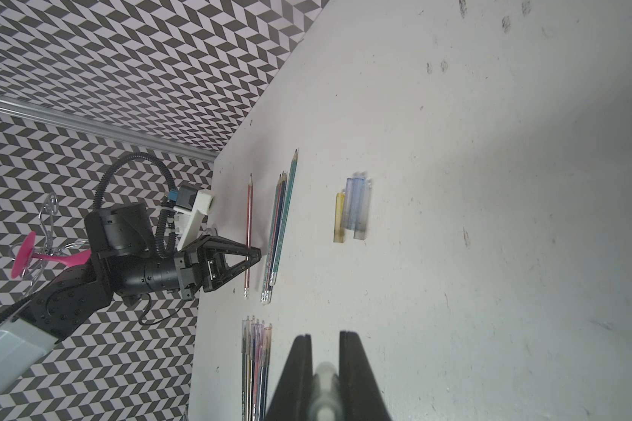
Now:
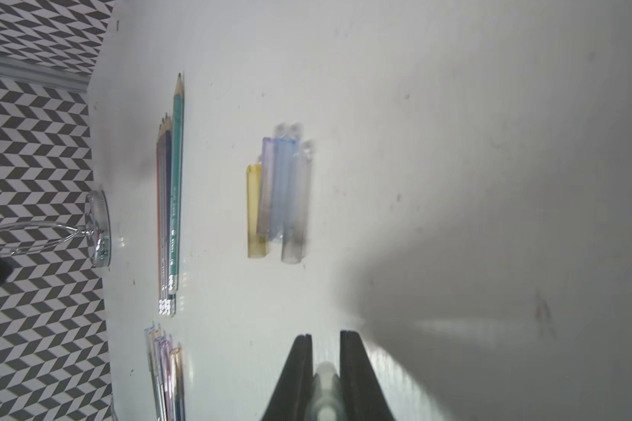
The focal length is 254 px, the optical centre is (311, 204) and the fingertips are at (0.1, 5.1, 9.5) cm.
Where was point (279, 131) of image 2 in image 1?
[355, 176]
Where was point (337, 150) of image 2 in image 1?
[385, 182]
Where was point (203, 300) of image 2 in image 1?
[294, 283]
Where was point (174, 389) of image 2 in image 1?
[263, 359]
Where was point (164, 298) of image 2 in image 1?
[265, 290]
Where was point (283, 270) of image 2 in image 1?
[353, 247]
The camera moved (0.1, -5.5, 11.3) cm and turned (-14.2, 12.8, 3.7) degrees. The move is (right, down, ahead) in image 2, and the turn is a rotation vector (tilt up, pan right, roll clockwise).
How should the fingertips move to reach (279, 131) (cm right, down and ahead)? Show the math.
In image 1: (355, 176)
Lens distortion: small, but non-square pixels can throw off triangulation
Depth by eye: about 13.2 cm
Right of the camera: about -1.6 cm
Down from the camera: about -3.6 cm
Offset = (right, down, depth) - fingertips = (-1.6, -3.6, 13.2) - (0.1, 5.1, 9.5) = (-1.7, -8.7, 3.7) cm
Would the fingertips close on that exact spot? no
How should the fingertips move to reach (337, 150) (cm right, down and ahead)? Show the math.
In image 1: (385, 182)
Lens distortion: small
With the camera's turn undone = (385, 182) rotated by (14.2, -12.8, -3.7) degrees = (325, 115)
Disparity in y = 115 - 150 = -35 px
Pixels from centre = 115 - 204 = -89 px
Depth = (focal length * move down - pixels from centre * move ahead) / disparity = (254 * (-5.5) - (-89) * 11.3) / (-35) = (-1397 - (-1005.7)) / (-35) = -391.3 / (-35) = 11.2 cm
Right of the camera: about 1.2 cm
Down from the camera: about -2.2 cm
Offset = (right, down, depth) - fingertips = (1.2, -2.2, 11.2) - (0.1, 5.1, 9.5) = (1.1, -7.3, 1.7) cm
Would the fingertips close on that exact spot? no
